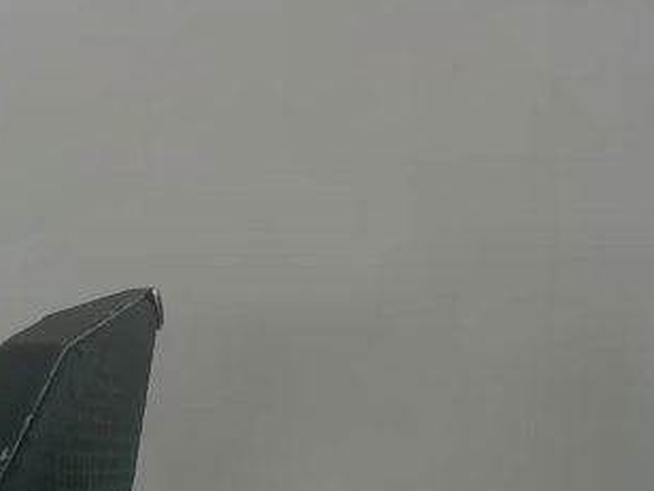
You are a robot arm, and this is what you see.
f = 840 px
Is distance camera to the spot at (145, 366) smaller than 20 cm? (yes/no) yes
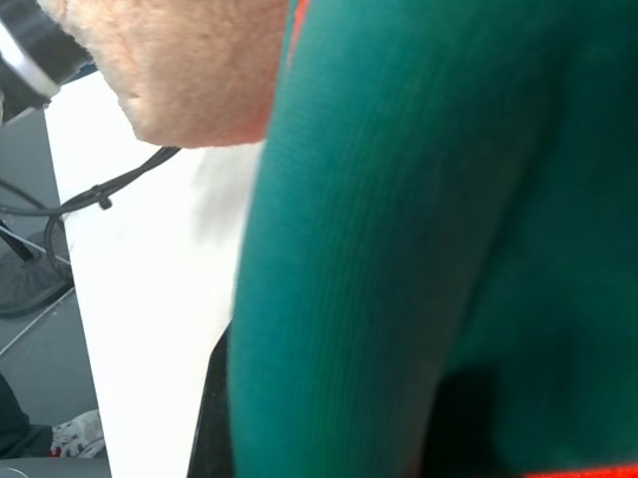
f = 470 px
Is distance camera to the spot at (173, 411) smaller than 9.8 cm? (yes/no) no
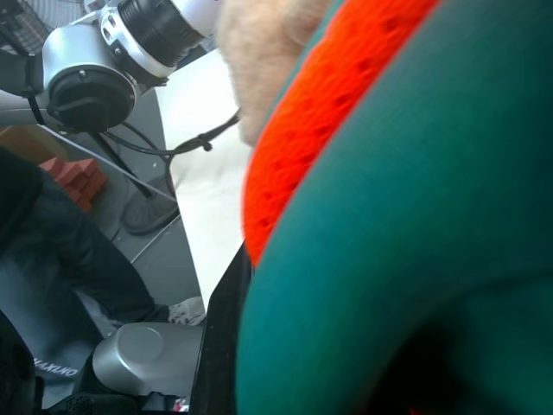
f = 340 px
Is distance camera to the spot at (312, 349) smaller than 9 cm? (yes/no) yes
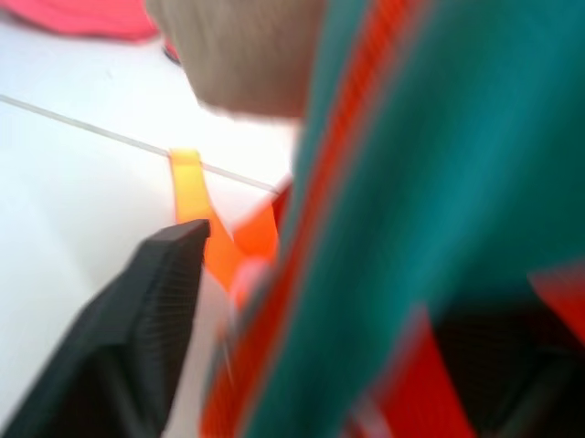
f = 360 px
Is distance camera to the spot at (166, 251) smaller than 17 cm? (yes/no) yes
